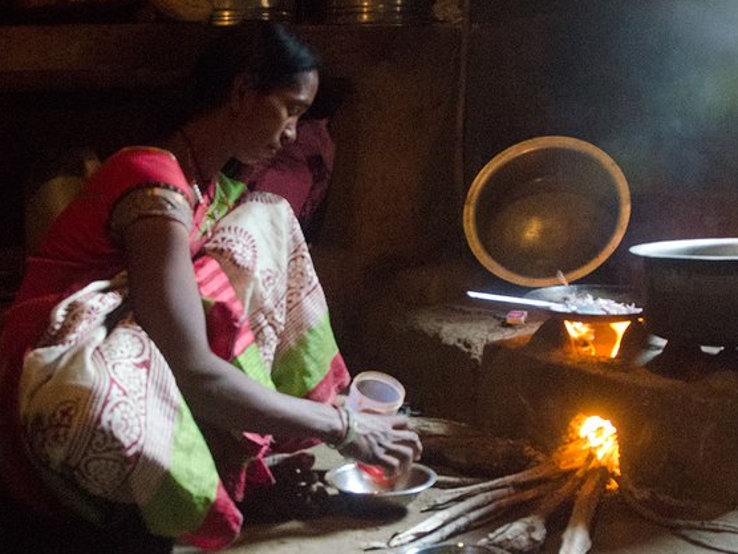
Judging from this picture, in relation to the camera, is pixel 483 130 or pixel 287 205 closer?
pixel 287 205

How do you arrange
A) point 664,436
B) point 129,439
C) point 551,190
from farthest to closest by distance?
point 551,190
point 664,436
point 129,439

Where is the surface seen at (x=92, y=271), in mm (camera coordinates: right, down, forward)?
(-610, -11, 2433)

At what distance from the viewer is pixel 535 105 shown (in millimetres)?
4389

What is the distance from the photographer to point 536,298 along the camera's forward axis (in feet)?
11.0

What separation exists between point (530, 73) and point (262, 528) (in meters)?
2.36

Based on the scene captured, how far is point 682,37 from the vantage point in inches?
154

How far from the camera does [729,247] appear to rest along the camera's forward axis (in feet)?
10.4

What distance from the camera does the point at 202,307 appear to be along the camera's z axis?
93.9 inches

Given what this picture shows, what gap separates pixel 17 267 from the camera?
4294 mm

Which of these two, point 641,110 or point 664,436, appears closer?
point 664,436

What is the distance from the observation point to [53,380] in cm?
216

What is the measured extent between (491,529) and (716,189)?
5.73 feet

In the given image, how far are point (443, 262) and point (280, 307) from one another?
155 cm

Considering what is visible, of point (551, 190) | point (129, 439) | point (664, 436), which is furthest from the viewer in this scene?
point (551, 190)

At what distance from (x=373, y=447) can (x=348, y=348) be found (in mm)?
1855

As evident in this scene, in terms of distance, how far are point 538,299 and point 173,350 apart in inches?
55.6

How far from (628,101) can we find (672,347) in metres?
1.41

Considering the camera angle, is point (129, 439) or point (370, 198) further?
point (370, 198)

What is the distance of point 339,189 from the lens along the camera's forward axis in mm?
4372

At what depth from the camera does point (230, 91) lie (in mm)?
2488

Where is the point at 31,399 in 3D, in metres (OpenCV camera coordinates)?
(-0.67, 0.24, 2.18)

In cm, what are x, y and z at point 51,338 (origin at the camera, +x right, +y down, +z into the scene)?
(-65, 13, 226)
